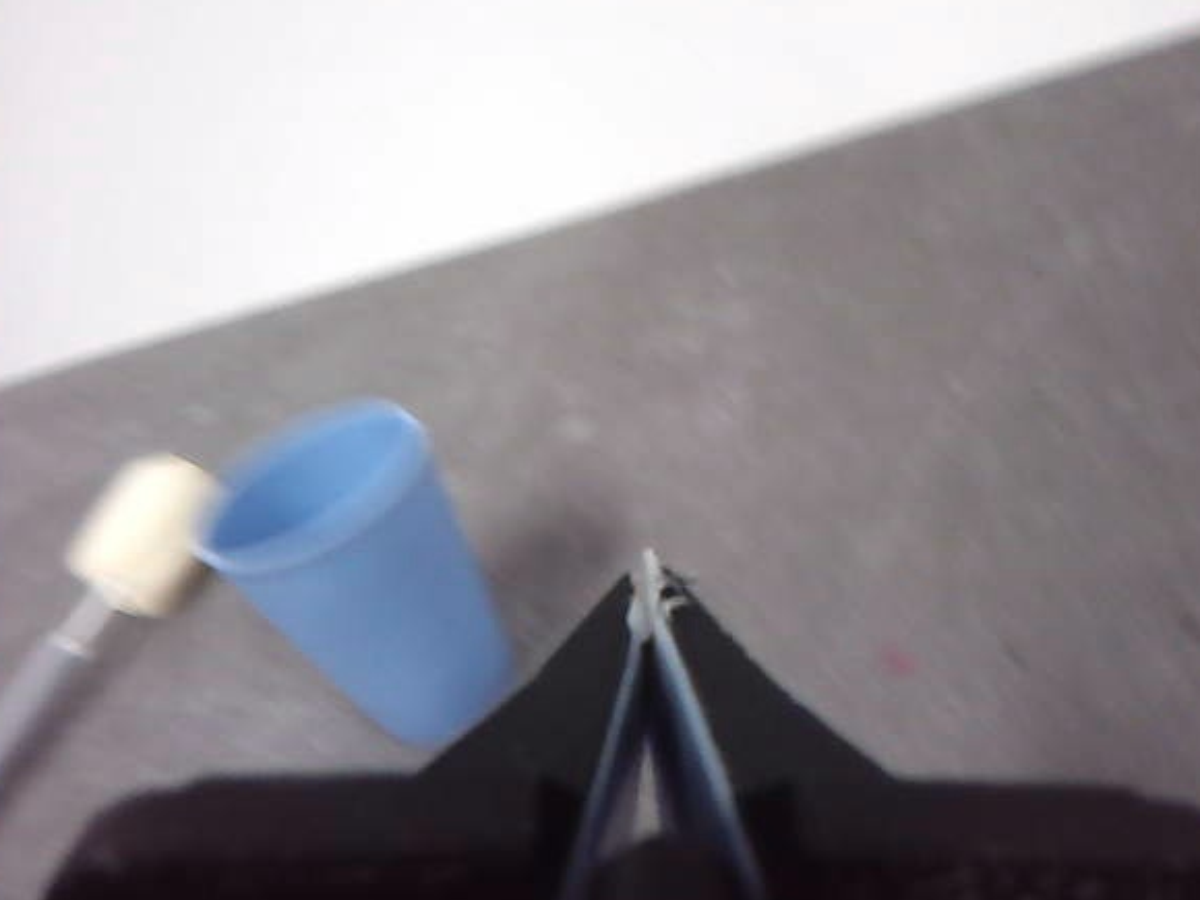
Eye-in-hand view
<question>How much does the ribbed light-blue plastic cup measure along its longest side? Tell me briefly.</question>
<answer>The longest visible dimension of the ribbed light-blue plastic cup is 130 mm.</answer>
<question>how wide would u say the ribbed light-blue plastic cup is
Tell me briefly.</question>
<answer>Side to side, the width of the ribbed light-blue plastic cup is about 68 mm.</answer>
